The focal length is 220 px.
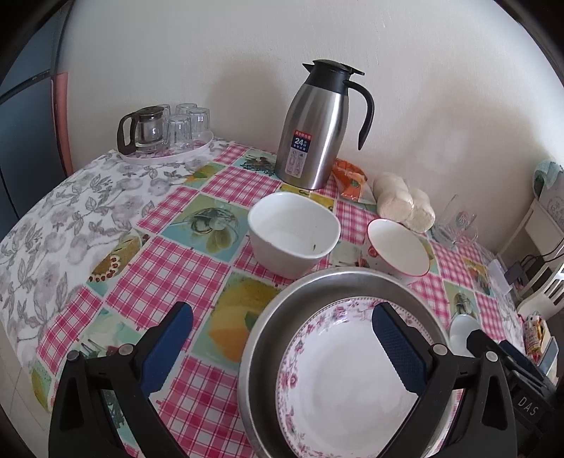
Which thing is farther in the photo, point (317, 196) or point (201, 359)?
point (317, 196)

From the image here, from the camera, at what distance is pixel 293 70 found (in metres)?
0.419

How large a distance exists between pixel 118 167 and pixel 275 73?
0.454m

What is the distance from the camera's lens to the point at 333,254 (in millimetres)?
328

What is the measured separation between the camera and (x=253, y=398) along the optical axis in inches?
4.81

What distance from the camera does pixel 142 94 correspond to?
52.1cm

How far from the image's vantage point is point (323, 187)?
470mm

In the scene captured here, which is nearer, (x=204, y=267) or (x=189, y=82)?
(x=204, y=267)

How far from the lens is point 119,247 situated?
24.5 cm

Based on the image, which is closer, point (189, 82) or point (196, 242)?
point (196, 242)

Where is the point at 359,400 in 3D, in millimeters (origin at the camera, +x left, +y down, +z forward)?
(-75, 152, 158)

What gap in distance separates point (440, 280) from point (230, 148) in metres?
0.575

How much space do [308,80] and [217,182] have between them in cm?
26.9

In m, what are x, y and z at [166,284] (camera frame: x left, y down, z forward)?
(0.137, 0.050, 0.230)

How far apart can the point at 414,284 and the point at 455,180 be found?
0.408 m

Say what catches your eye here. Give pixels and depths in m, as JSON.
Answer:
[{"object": "red-rimmed bowl", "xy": [398, 247], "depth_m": 0.322}, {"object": "metal pan", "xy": [261, 335], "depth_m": 0.155}, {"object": "floral plate", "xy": [338, 384], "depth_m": 0.166}, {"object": "white bowl", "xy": [294, 233], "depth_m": 0.330}]

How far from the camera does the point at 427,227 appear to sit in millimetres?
408

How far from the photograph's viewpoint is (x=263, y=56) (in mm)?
408
